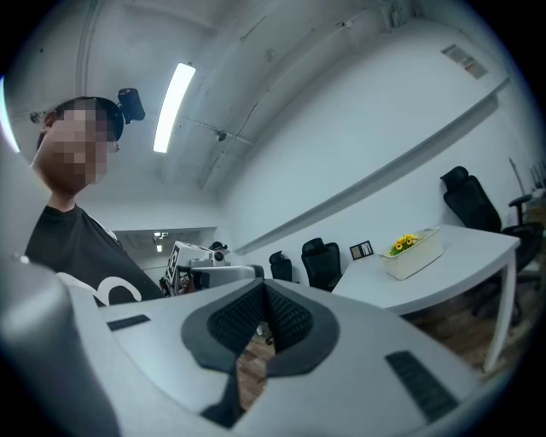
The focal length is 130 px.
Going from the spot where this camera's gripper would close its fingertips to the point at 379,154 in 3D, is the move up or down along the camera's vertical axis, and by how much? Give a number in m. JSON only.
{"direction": "up", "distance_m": 0.643}

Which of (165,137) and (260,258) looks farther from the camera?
(260,258)

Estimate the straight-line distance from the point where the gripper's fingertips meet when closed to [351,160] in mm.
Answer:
1459

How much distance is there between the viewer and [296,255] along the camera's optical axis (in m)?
1.73

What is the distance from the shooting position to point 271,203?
1860 mm

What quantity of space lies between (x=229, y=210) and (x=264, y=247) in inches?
44.43

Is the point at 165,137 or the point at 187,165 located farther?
the point at 187,165

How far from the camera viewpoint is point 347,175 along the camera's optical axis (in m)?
1.16

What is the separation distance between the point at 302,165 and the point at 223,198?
197.0 cm

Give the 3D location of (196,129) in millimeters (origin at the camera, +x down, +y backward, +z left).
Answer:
(-1396, -1645, 1153)

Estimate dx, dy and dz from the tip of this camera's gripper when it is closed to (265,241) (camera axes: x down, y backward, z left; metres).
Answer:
(0.348, -2.015, 0.063)

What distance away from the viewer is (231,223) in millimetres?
2616

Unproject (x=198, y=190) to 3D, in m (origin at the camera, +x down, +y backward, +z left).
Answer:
(-0.631, -2.761, 1.665)

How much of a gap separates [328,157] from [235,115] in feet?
4.97

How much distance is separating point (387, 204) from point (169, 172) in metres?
3.45

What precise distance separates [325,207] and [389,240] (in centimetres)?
77.5

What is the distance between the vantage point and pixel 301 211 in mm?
1534

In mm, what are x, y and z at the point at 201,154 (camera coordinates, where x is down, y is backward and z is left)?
(-1194, -2150, 1291)

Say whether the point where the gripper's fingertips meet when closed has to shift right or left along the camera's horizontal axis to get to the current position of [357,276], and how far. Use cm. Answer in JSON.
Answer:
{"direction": "right", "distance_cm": 62.8}

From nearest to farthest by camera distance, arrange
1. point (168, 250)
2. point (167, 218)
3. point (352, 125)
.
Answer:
point (352, 125) → point (167, 218) → point (168, 250)

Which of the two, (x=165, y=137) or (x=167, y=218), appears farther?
(x=167, y=218)

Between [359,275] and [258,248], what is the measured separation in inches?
67.39

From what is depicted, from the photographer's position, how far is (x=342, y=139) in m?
1.16

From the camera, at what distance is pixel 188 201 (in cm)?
252.1

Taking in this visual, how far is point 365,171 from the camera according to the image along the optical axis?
1034mm

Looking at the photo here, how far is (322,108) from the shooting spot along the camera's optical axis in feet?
4.13

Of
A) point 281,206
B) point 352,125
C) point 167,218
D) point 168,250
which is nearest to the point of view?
point 352,125
